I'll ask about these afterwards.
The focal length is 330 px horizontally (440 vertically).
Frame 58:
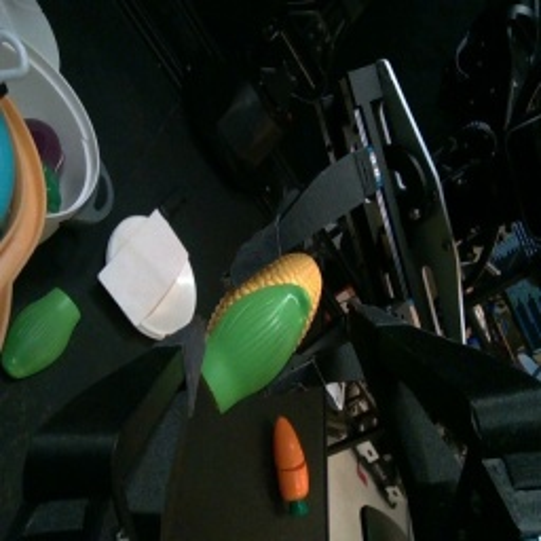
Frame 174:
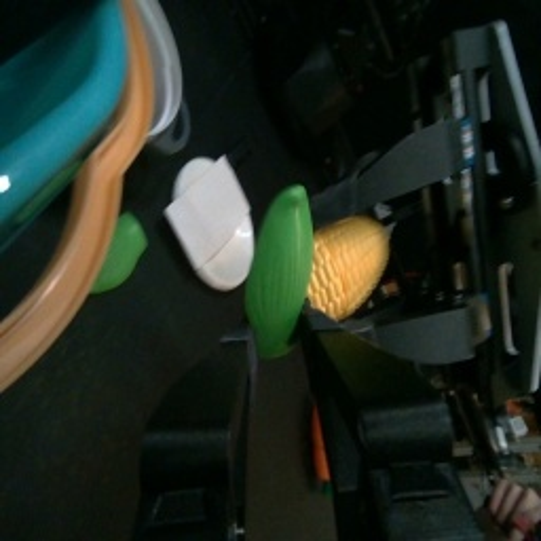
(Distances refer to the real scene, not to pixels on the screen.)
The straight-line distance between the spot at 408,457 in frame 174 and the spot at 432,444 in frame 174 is 0.5 cm.
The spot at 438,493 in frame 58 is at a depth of 10.0 cm.
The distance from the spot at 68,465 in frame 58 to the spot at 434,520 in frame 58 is 9.9 cm.
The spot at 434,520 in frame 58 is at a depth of 9.8 cm.
